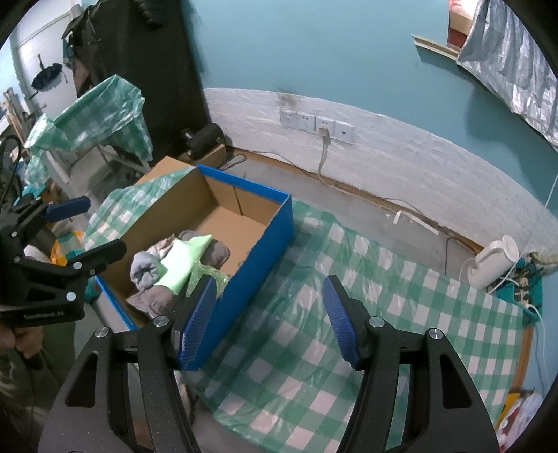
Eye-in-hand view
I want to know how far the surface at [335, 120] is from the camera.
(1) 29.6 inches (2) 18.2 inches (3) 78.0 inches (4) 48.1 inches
(1)
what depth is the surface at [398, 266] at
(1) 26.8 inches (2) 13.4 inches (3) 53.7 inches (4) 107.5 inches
(2)
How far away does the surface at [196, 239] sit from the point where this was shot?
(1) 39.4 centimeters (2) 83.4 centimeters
(1)
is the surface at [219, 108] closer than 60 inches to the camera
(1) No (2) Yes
(2)
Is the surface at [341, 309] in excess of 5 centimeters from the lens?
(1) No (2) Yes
(2)
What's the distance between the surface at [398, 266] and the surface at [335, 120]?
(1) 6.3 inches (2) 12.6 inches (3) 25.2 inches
(3)
